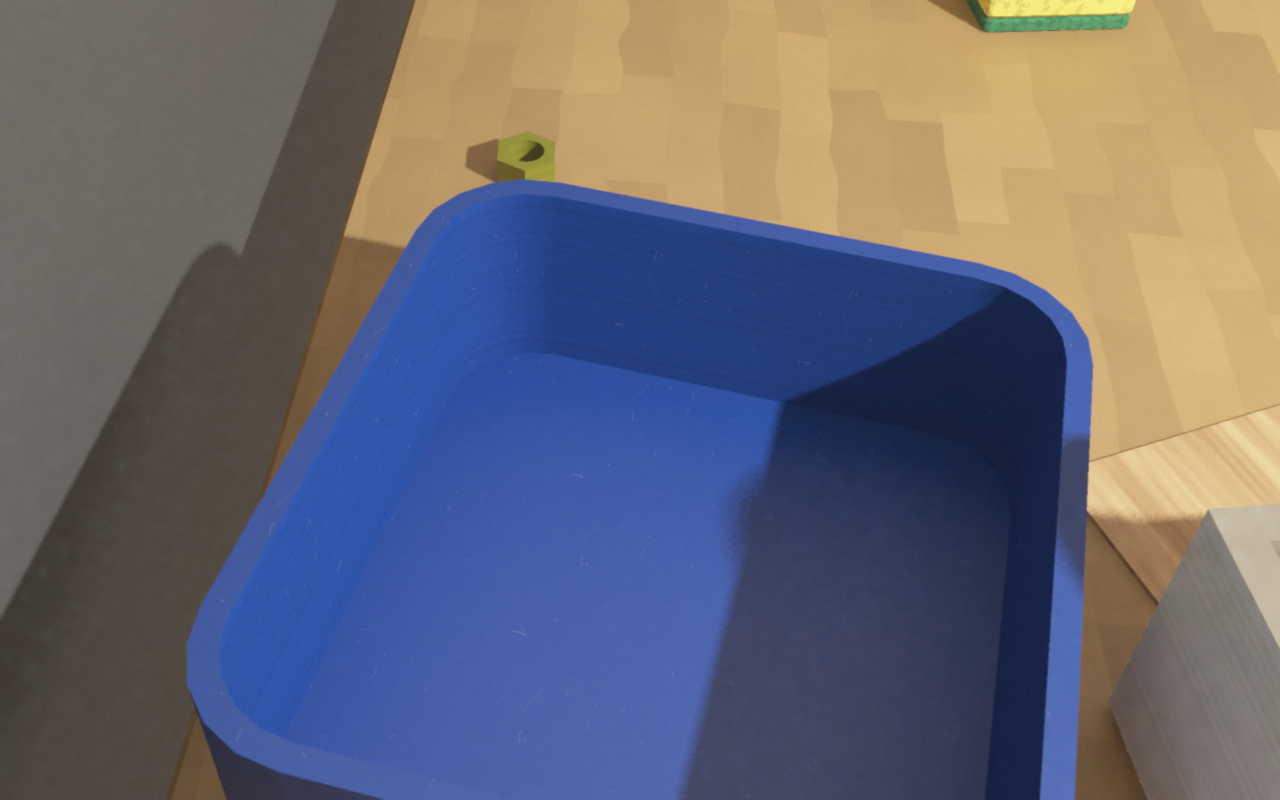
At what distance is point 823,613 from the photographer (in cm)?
36.6

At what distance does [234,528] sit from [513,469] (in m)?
0.18

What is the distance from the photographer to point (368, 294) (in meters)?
0.45

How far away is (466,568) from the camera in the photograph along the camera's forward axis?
0.37m

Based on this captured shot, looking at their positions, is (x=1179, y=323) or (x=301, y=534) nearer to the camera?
(x=301, y=534)

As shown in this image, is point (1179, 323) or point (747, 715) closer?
point (747, 715)

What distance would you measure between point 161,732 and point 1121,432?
314 millimetres

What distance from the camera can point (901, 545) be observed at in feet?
1.25

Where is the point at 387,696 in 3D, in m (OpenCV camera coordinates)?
(-0.061, 0.071, 0.343)

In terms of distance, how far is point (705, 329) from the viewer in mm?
404

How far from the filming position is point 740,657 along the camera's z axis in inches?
13.99

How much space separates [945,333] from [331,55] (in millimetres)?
354

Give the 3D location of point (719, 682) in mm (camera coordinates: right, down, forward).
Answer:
(20, 69, 350)

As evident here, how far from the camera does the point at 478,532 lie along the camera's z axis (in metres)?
0.38

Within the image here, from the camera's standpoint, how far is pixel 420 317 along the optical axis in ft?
1.21

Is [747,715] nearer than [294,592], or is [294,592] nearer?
[294,592]

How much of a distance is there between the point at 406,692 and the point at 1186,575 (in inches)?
7.14
